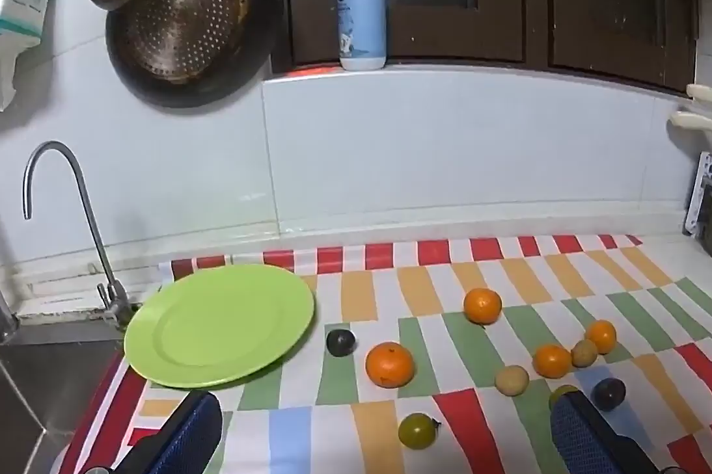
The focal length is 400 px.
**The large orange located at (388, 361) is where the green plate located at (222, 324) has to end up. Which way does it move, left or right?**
right

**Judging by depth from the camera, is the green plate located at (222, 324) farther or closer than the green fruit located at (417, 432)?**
farther

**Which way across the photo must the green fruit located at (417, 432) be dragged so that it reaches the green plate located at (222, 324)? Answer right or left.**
left

